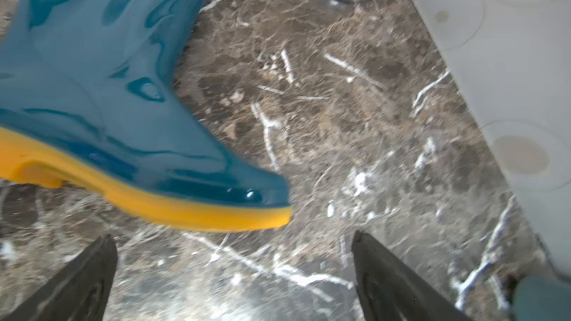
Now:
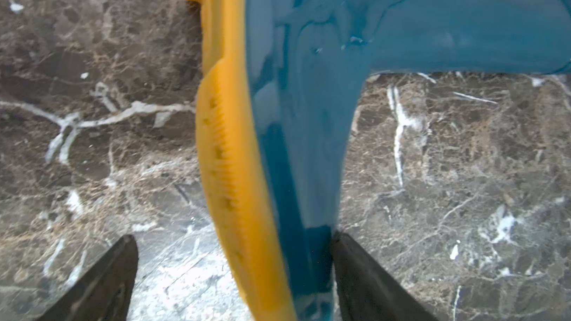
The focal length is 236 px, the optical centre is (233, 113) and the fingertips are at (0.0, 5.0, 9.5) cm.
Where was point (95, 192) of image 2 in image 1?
[26, 237]
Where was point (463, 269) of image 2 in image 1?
[340, 222]
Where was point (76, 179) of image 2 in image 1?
[8, 230]
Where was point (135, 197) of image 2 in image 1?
[63, 232]
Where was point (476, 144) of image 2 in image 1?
[322, 128]
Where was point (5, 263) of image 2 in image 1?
out of view
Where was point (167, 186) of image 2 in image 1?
[90, 216]
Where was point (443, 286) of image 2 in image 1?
[329, 239]
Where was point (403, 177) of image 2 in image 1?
[277, 163]
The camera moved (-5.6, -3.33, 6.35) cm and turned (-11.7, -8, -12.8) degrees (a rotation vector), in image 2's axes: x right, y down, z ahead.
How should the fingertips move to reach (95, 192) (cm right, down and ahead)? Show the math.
In image 1: (26, 237)
Lens distortion: small
Corrected for the turn = (26, 237) rotated by (11.7, 8, 12.8) degrees = (74, 135)
Parallax in y = 135 - 192 = -57 px
Pixels from centre = 135 - 113 = 22 px
Depth = (focal length * move down - pixels from centre * move ahead) / parallax = (236 * (-3.33) - 22 * 6.35) / (-57) = (-785.88 - 139.7) / (-57) = -925.58 / (-57) = 16.2 cm
Right of the camera: about -9.5 cm
Down from the camera: about 5.1 cm
Offset = (right, down, depth) - fingertips = (-9.5, 5.1, 16.2) - (0.0, 5.0, 9.5) = (-9.5, 0.1, 6.7) cm
Between the fingers? no
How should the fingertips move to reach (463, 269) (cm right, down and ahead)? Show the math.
In image 1: (340, 222)
Lens distortion: small
Corrected for the turn = (340, 222) rotated by (11.7, 8, 12.8) degrees = (350, 197)
Parallax in x = 350 - 463 = -113 px
Pixels from centre = 350 - 233 = 117 px
Depth = (focal length * move right - pixels from centre * move ahead) / parallax = (236 * (-5.6) - 117 * 6.35) / (-113) = (-1321.6 - 742.95) / (-113) = -2064.55 / (-113) = 18.3 cm
Right of the camera: about 18.0 cm
Down from the camera: about 11.4 cm
Offset = (right, down, depth) - fingertips = (18.0, 11.4, 18.3) - (0.0, 5.0, 9.5) = (18.0, 6.4, 8.8) cm
Between the fingers? no
